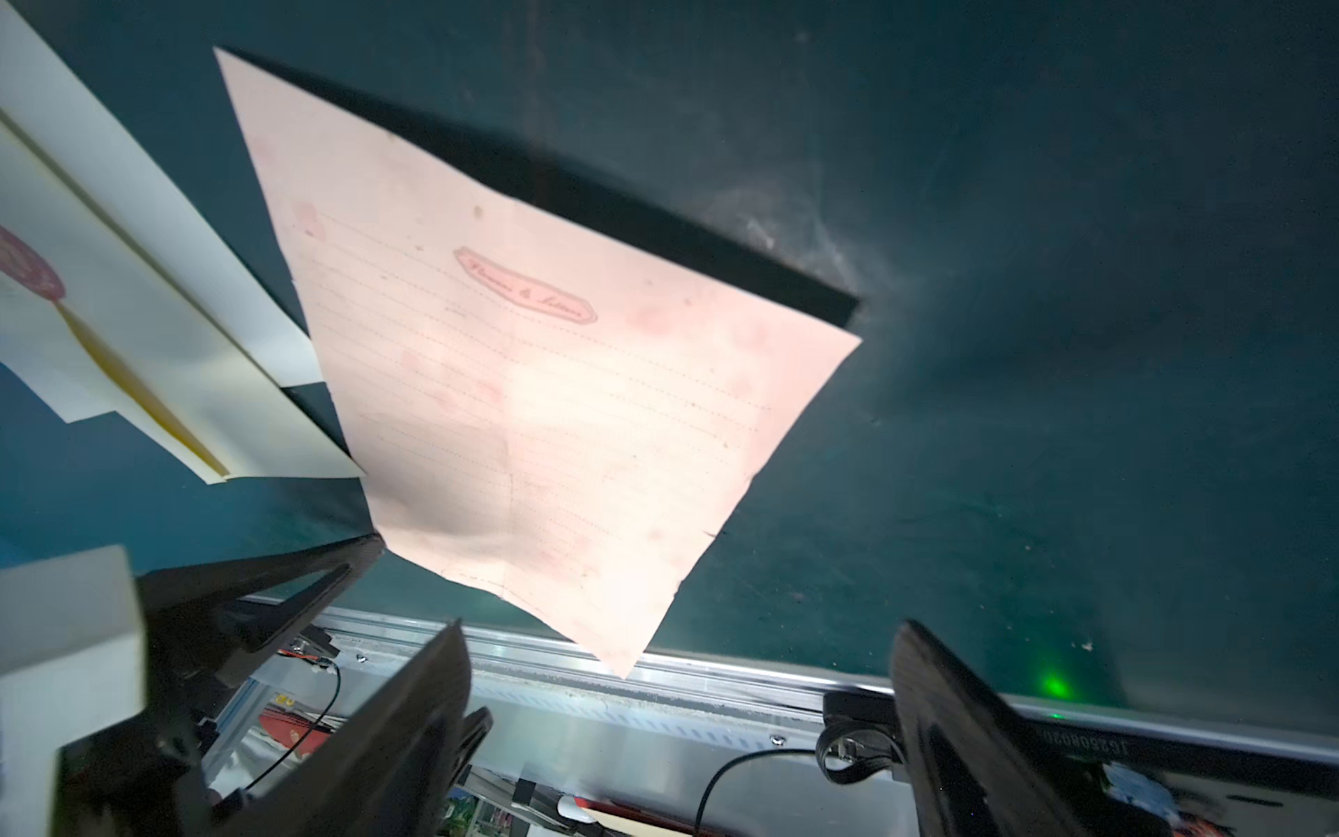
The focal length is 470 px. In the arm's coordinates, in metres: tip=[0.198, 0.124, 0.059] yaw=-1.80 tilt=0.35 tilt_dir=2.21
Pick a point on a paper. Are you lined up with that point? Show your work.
Paper: at (569, 393)
Where the gripper would land: (717, 447)
Offset right in the picture: about -0.044 m
Offset up in the picture: about 0.010 m
Picture right, in the arm's axes = (cos(yaw), sin(yaw)) = (cos(-1.80), sin(-1.80)) = (-0.227, -0.974)
Picture up, in the arm's axes = (-sin(yaw), cos(yaw)) = (0.974, -0.227)
Move = offset right * picture right + offset up * picture up = -0.044 * (-0.227, -0.974) + 0.010 * (0.974, -0.227) = (0.020, 0.041) m
Target = tip + move = (0.198, 0.124) + (0.020, 0.041) = (0.218, 0.165) m
Distance to move = sqrt(0.020^2 + 0.041^2) = 0.046 m
Lined up (within 0.02 m)? 0.046 >= 0.02, so no
